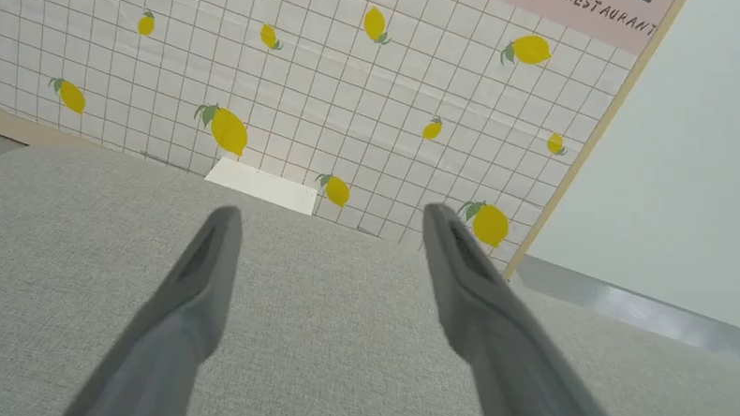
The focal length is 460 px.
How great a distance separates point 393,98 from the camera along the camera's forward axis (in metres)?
0.90

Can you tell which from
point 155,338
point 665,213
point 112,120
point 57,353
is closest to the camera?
point 155,338

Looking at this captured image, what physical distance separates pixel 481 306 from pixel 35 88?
1.13 metres

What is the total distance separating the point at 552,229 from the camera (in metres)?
1.23

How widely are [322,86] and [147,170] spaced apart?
0.51m

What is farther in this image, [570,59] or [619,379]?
[570,59]

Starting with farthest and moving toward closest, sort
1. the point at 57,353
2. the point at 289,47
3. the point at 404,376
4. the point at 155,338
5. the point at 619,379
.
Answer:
the point at 289,47
the point at 619,379
the point at 404,376
the point at 57,353
the point at 155,338

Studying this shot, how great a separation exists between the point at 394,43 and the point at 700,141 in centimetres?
79.1

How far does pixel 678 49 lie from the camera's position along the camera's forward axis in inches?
40.81

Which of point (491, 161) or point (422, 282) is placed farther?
point (491, 161)

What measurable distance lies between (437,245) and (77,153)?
45.6 cm

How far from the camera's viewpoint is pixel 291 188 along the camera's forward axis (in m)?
0.96

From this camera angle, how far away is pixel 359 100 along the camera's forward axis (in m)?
0.90

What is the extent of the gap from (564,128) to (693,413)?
0.62 m

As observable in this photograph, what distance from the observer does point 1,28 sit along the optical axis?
2.706 ft

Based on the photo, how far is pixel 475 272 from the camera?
0.09m

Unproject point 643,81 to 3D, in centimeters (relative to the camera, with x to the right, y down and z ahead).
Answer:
(60.1, -28.1, 106.0)

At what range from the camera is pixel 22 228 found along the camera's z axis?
0.30 metres

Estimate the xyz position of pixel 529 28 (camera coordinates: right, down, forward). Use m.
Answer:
(0.285, -0.324, 0.838)

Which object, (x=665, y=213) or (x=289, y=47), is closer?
(x=289, y=47)

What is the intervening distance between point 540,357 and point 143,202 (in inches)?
14.91

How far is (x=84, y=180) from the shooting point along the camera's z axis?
381mm

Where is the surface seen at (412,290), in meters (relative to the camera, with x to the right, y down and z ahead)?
(0.037, 0.072, 0.413)
